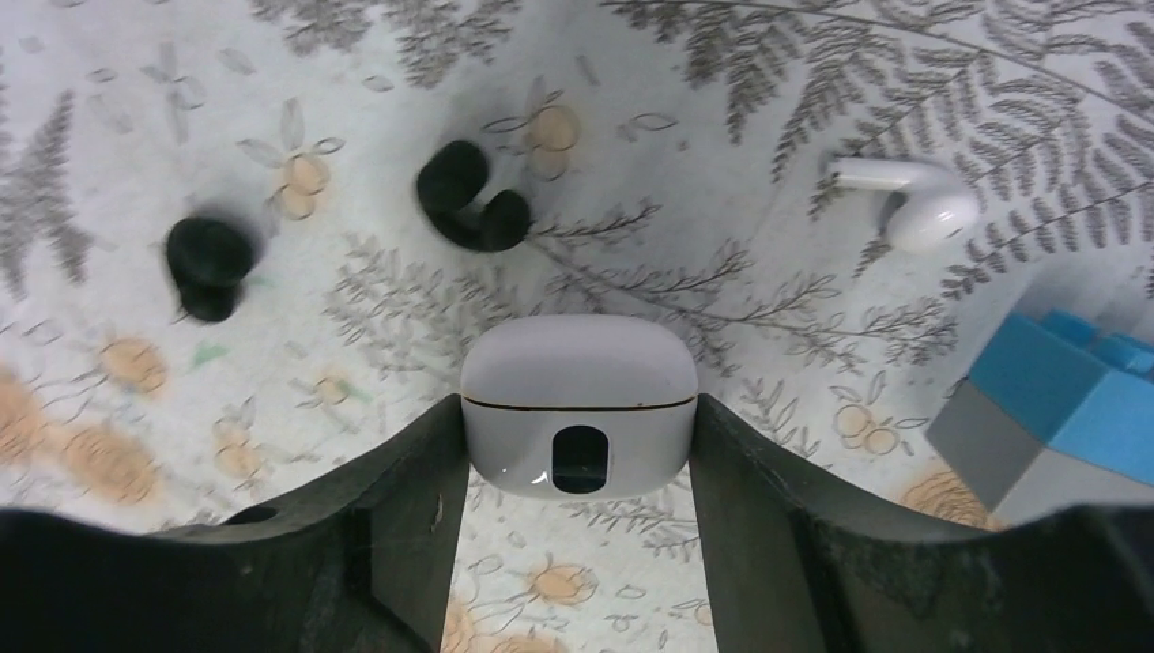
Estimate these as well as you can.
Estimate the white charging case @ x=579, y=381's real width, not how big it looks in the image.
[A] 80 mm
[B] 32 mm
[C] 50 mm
C
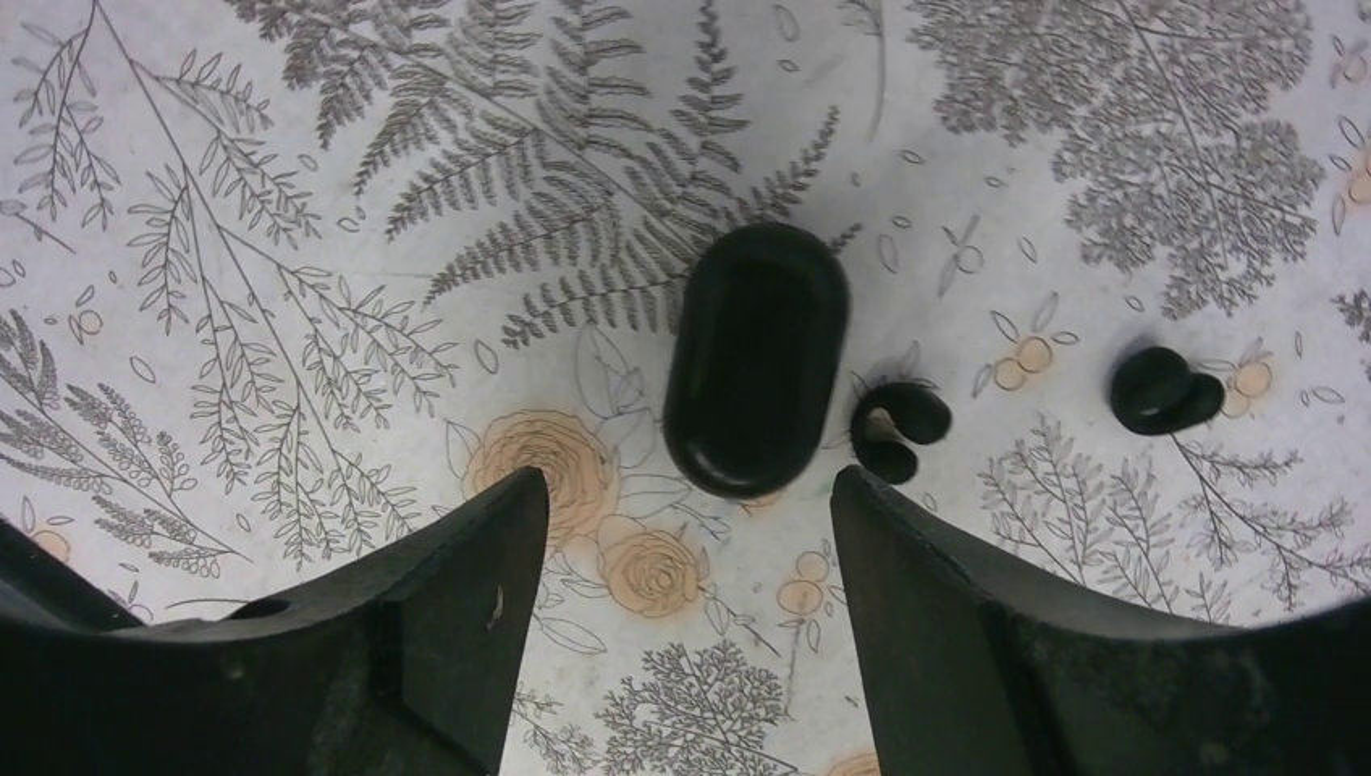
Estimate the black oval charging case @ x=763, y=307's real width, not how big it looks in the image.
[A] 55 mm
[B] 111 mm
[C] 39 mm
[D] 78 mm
C
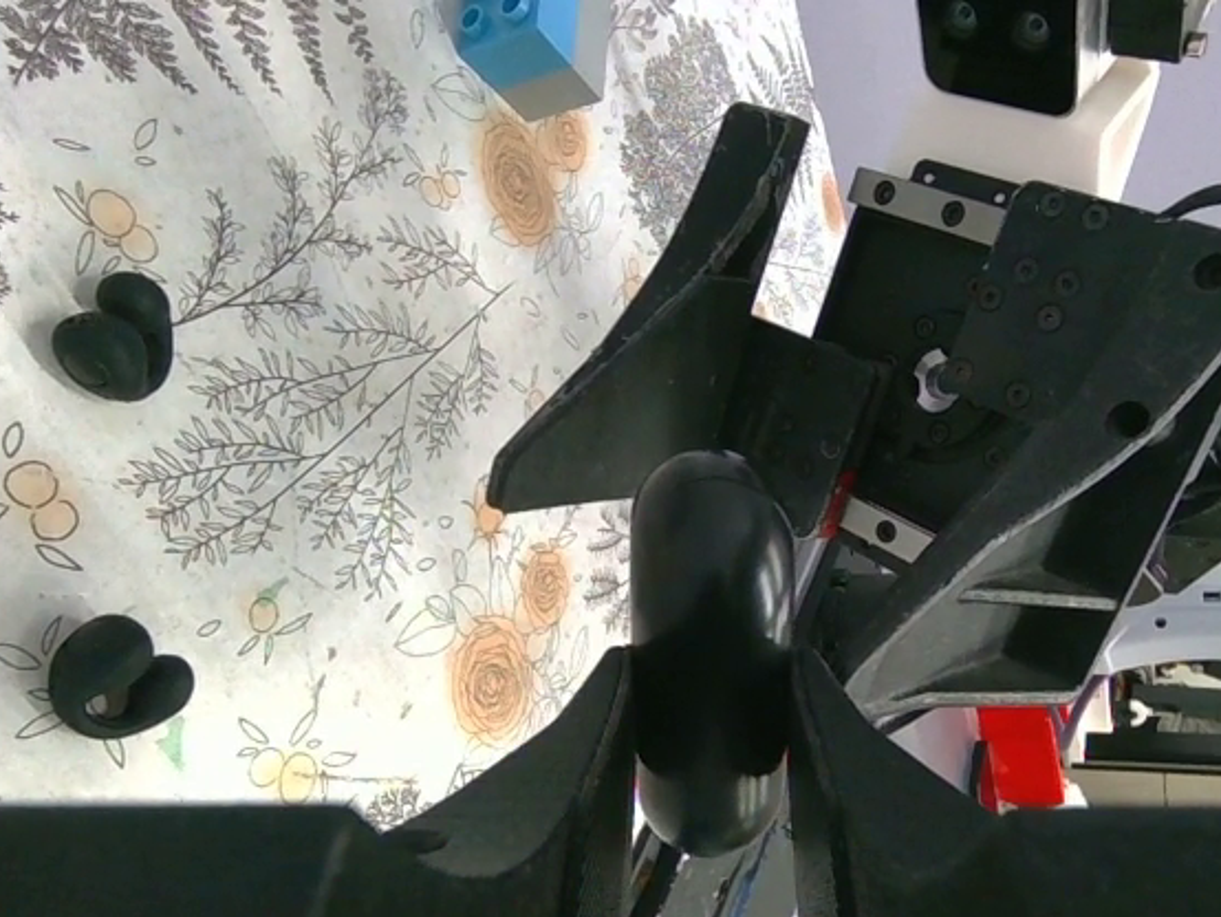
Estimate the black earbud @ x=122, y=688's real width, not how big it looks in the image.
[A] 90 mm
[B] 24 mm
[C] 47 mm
B
